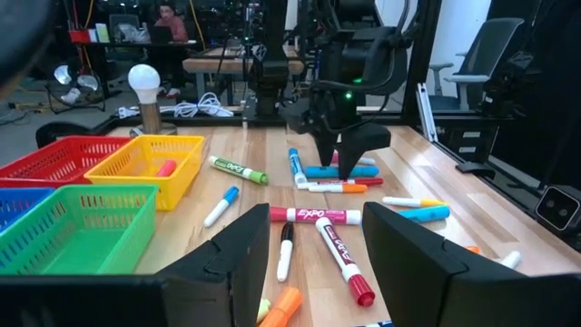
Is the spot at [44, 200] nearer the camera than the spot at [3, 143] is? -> Yes.
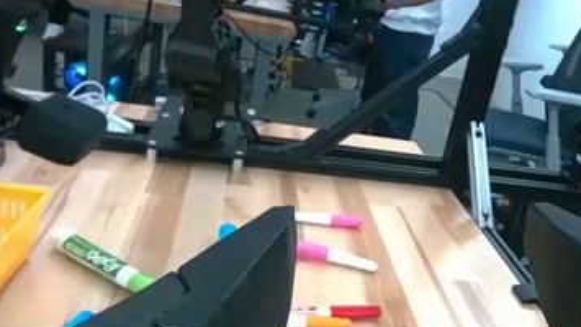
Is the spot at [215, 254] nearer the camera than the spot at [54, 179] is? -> Yes.
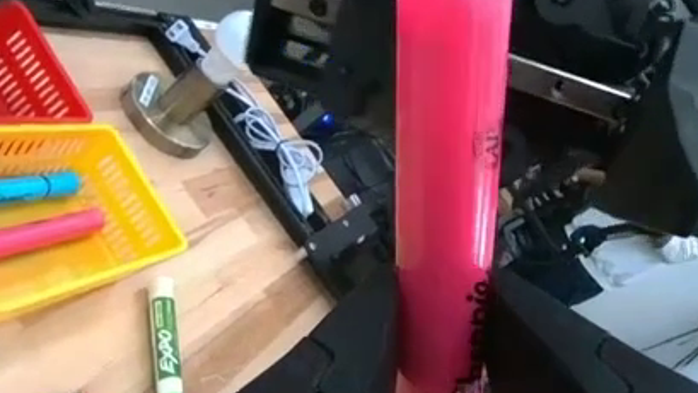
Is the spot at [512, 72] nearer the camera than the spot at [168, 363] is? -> Yes.
